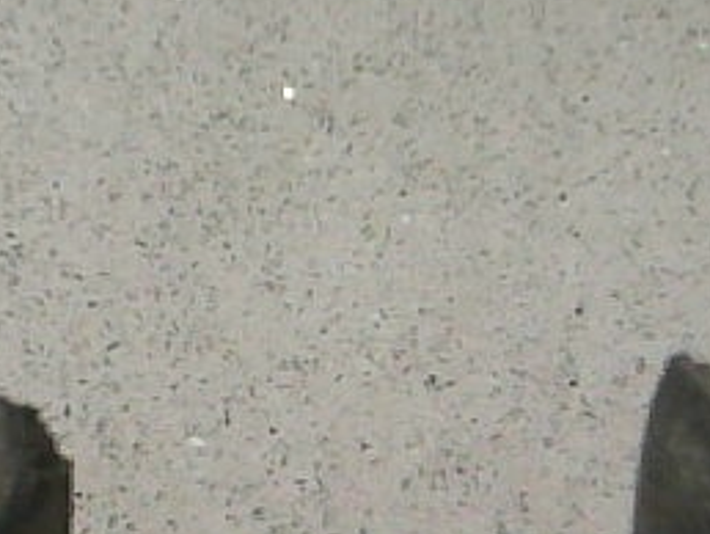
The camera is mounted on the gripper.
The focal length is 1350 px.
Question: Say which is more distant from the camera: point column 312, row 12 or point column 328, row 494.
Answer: point column 312, row 12

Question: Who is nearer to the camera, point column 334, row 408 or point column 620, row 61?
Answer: point column 334, row 408

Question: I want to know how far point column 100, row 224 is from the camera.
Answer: roughly 34.8 centimeters

